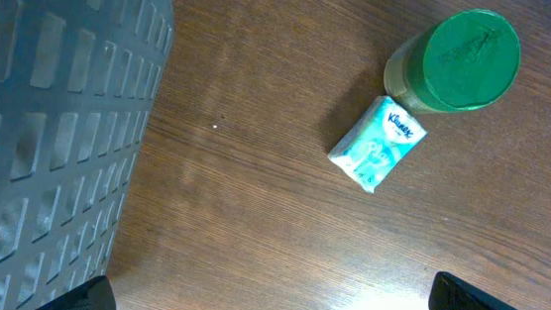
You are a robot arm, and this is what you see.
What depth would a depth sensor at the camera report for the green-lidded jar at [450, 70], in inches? Approx. 8.5 inches
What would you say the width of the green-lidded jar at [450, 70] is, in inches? Approx. 2.5 inches
